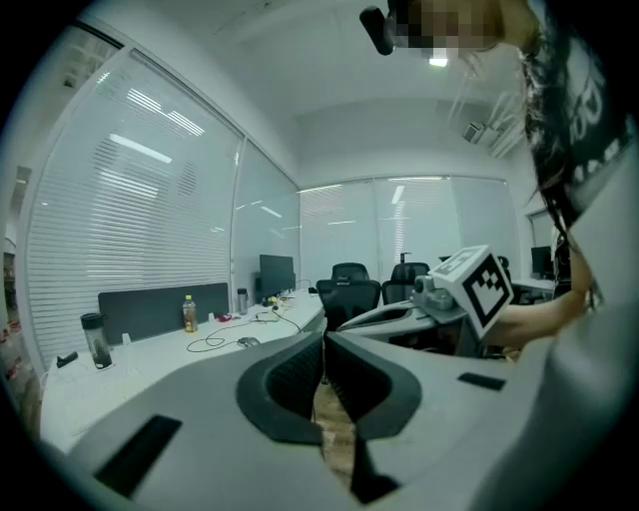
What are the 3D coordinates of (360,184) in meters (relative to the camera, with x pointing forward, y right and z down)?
(2.157, 0.608, -1.110)

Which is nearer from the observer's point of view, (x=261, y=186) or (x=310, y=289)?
(x=261, y=186)

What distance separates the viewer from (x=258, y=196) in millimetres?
1427

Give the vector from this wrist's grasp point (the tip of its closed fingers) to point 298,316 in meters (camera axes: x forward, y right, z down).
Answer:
(0.930, -0.179, 0.392)

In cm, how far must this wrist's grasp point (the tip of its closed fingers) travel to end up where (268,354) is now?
5.4

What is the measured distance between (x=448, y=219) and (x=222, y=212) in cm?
272.8

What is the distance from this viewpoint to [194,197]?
78.2 cm

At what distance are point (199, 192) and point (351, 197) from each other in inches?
76.64

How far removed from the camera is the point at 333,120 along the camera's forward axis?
2.29 metres

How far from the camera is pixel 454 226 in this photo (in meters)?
1.74

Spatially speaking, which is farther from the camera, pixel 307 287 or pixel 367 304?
pixel 307 287

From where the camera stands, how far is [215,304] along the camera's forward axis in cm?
88.2

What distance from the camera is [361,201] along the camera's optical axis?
84.28 inches

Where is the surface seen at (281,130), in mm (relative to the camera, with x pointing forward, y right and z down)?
(1826, -607, -1885)

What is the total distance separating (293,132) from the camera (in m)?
2.20

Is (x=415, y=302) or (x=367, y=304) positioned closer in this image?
(x=415, y=302)

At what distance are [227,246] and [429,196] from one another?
2.60 m

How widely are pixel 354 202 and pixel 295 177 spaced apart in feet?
3.45

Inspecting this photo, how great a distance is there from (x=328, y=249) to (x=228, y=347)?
1842 millimetres

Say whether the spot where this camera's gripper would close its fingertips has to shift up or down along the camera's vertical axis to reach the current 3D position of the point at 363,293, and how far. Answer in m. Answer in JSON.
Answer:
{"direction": "down", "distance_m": 0.243}

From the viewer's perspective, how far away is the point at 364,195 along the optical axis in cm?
213.1

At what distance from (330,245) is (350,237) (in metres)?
0.32

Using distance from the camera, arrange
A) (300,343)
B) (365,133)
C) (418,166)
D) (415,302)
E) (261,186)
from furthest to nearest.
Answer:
1. (365,133)
2. (418,166)
3. (261,186)
4. (415,302)
5. (300,343)

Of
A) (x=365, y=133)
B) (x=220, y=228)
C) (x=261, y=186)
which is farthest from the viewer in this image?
(x=365, y=133)

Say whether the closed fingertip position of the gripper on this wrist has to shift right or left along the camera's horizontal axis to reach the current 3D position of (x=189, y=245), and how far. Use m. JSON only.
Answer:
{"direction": "left", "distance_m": 0.838}

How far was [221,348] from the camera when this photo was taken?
539mm

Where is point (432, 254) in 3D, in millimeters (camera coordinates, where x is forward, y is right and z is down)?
(1815, 1546, -24)
